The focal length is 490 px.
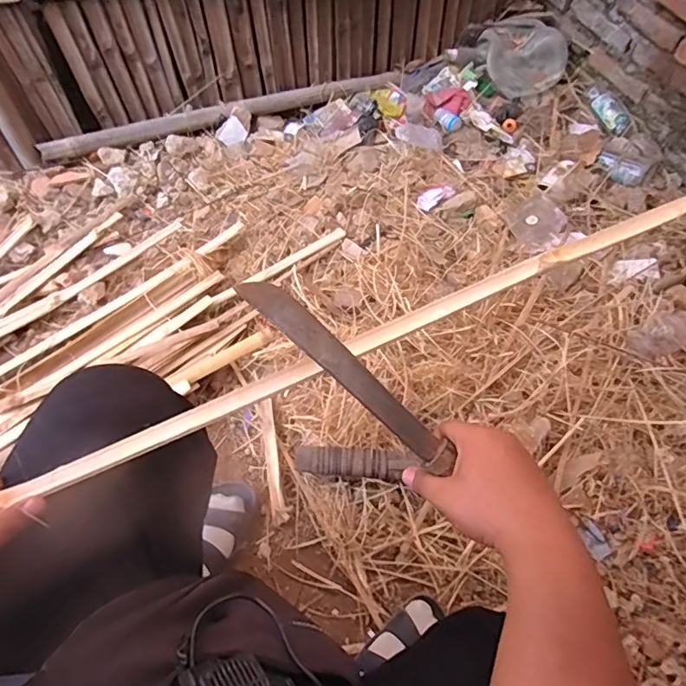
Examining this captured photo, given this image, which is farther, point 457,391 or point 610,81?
point 610,81

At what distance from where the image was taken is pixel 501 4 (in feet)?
4.649

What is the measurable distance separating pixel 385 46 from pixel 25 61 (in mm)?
866

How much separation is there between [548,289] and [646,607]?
0.569 metres

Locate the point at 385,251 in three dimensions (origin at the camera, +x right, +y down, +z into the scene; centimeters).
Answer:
(9.0, -19.7, 106.1)

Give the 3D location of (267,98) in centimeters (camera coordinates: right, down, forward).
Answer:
(-20.0, -64.5, 130.1)

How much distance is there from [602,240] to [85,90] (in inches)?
45.62

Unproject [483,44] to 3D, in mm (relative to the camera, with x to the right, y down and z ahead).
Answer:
(392, -832, 1374)

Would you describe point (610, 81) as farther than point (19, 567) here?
Yes

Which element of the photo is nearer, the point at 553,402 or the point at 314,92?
the point at 553,402

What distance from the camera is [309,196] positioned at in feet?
3.841

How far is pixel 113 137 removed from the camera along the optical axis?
117.6cm

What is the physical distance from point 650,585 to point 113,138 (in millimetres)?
1391

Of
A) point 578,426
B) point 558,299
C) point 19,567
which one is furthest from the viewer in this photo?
point 558,299

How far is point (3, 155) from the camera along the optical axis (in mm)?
1129

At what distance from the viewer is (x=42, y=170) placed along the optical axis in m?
1.137

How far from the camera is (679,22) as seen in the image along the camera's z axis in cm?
110.2

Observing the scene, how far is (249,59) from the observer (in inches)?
48.17

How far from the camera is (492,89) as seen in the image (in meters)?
1.337

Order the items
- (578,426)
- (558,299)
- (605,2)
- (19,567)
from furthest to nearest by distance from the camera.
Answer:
(605,2)
(558,299)
(578,426)
(19,567)

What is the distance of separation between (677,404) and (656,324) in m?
0.155

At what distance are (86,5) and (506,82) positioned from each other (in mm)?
1030

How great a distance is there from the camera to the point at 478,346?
909 millimetres
